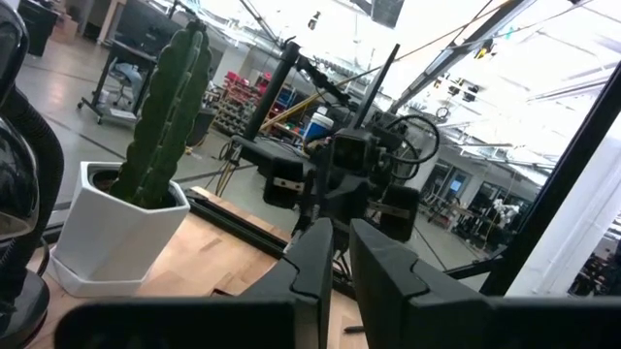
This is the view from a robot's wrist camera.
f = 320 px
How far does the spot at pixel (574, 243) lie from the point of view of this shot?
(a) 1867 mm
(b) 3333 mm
b
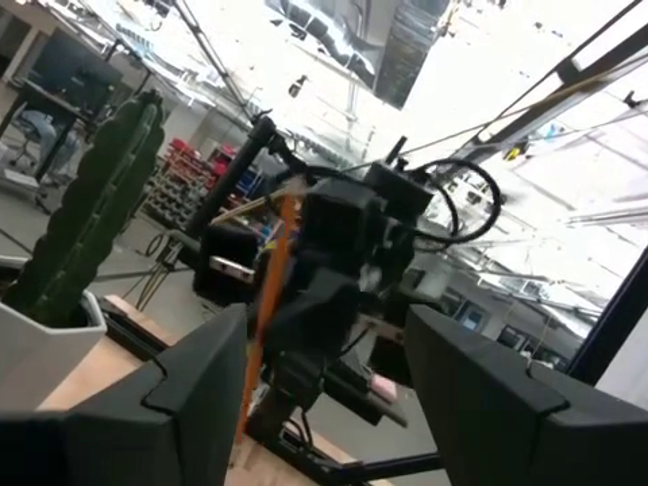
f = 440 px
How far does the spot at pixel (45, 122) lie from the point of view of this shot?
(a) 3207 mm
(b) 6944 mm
a
